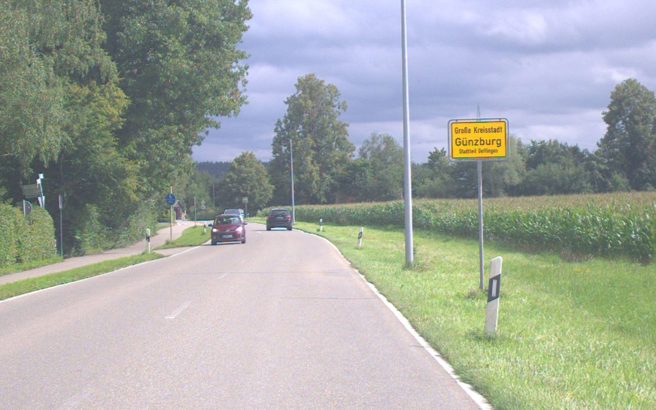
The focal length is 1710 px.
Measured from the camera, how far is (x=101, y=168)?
79551 millimetres

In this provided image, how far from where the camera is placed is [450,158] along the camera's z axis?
27642mm

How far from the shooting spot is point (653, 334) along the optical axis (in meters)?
20.9

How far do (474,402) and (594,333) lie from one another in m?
7.60

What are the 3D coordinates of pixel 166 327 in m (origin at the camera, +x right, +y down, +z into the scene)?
(-1.94, 1.45, 20.40)

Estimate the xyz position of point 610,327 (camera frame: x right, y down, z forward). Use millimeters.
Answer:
(3556, 1533, 21464)

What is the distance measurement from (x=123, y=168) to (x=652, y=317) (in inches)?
2323

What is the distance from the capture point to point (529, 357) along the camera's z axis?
1659 cm

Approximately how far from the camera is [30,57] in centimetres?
6139

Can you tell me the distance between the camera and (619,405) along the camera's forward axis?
1305cm

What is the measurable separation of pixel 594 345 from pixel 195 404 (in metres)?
7.21

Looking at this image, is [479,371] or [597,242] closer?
[479,371]

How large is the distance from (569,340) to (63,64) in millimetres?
51007

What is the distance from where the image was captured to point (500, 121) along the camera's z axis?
27601 mm

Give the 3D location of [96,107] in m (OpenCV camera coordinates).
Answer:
(-9.60, -4.00, 70.68)

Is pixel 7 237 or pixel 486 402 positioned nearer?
pixel 486 402

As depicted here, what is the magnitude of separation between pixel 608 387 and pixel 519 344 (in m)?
3.62

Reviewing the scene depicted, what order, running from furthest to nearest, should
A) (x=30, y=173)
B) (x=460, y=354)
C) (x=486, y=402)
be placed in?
(x=30, y=173)
(x=460, y=354)
(x=486, y=402)

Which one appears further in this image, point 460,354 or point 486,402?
point 460,354

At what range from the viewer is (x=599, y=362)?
1664 cm

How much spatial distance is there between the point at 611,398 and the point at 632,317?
9.44 meters

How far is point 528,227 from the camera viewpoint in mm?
69617

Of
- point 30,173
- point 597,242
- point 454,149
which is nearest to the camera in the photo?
point 454,149
